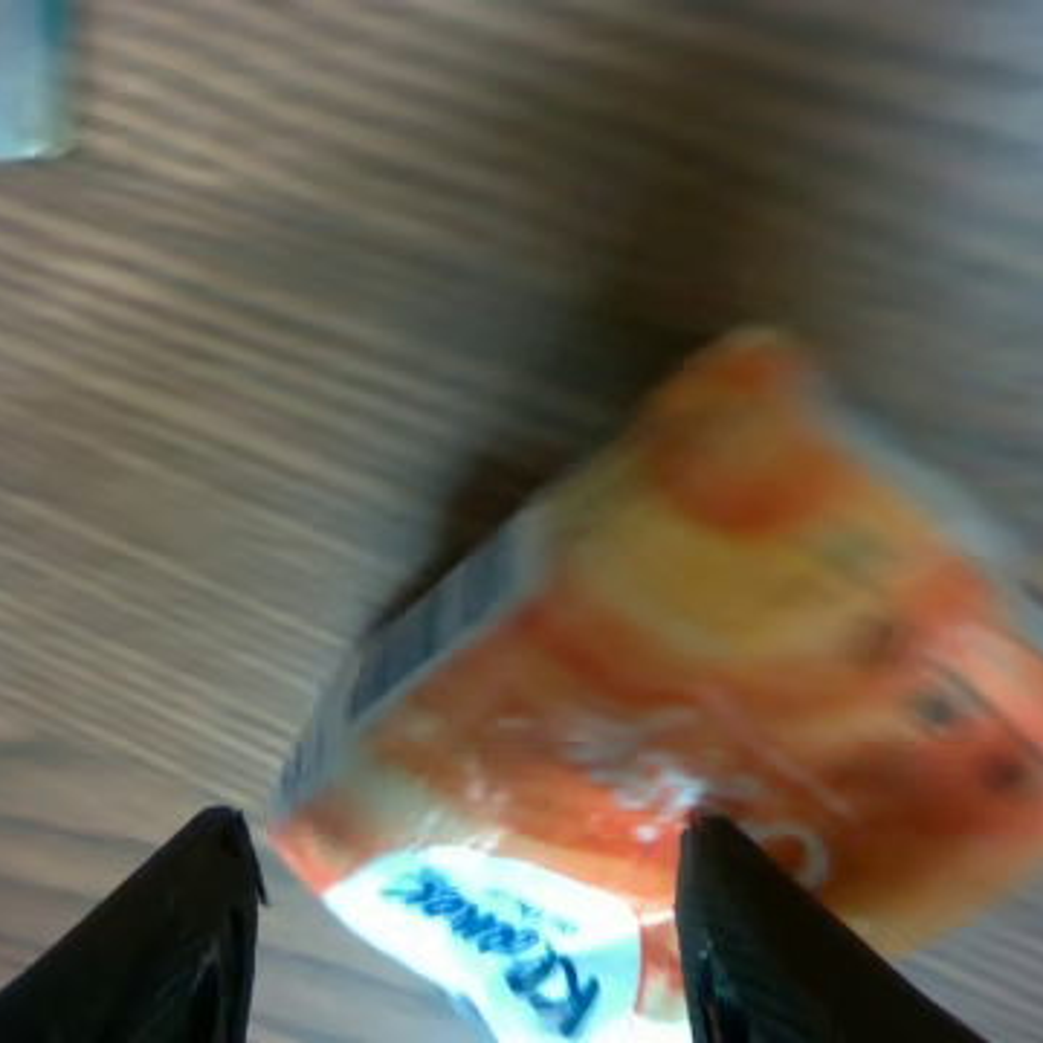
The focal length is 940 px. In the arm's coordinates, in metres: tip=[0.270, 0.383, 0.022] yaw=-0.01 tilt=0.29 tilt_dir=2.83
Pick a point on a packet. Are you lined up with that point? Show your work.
Packet: at (734, 638)
Going straight down, the gripper lands at: (487, 862)
Gap right in the image ~ 0.022 m
Gap up in the image ~ 0.024 m
Image right, in the arm's axes = (cos(yaw), sin(yaw)) = (cos(-0.01), sin(-0.01)) = (1.000, -0.010)
Image up, in the arm's axes = (-sin(yaw), cos(yaw)) = (0.010, 1.000)
Move = gap right * image right + gap up * image up = 0.022 * (1.000, -0.010) + 0.024 * (0.010, 1.000) = (0.022, 0.024) m
Goal = tip + move = (0.270, 0.383) + (0.022, 0.024) = (0.292, 0.407) m
Length of the move = sqrt(0.022**2 + 0.024**2) = 0.033 m
Lined up (within 0.02 m)? 0.033 >= 0.02, so no
